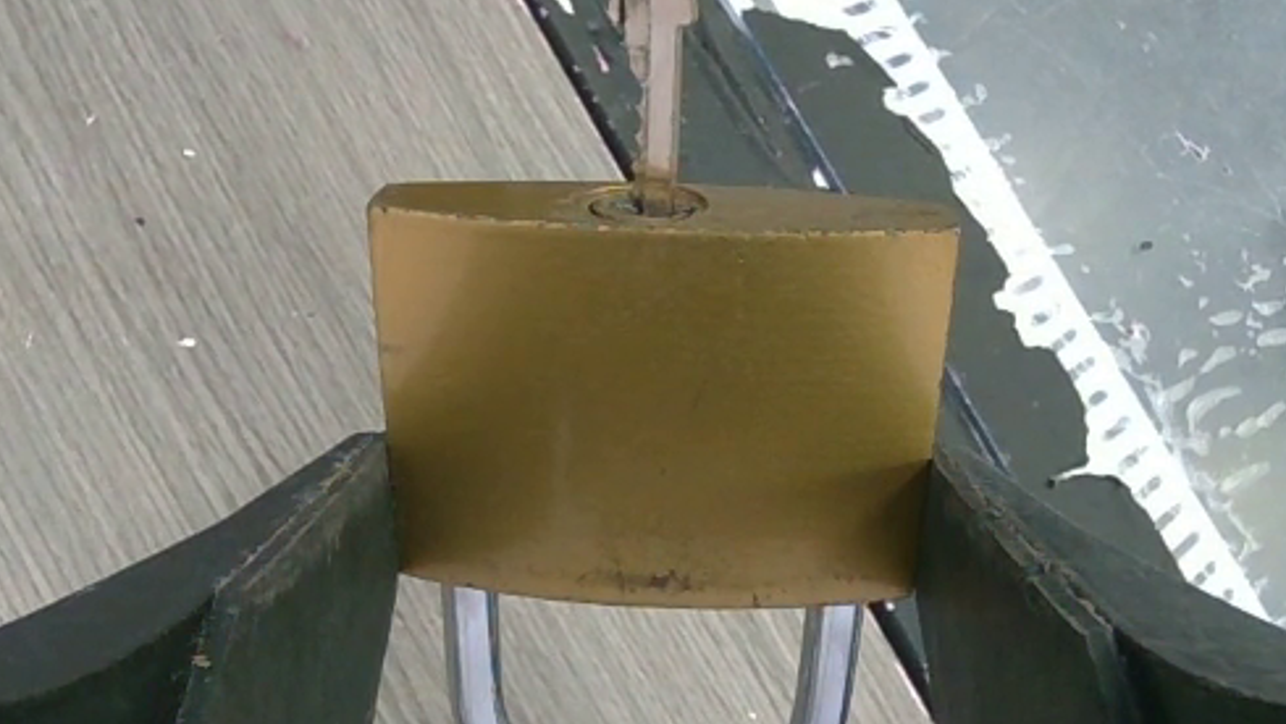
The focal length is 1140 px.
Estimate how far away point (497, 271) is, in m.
0.124
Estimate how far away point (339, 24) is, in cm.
30.9
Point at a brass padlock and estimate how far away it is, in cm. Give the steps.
Pixel: (660, 376)
Edges: (385, 389), (939, 402)
Size in pixels = sqrt((939 - 385)^2 + (402 - 389)^2) = 554 px
Physical size ≈ 6.5 cm
Depth = focal length * physical size / size in pixels = 1140 * 6.5 / 554 = 13.4 cm
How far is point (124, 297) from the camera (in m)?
0.266
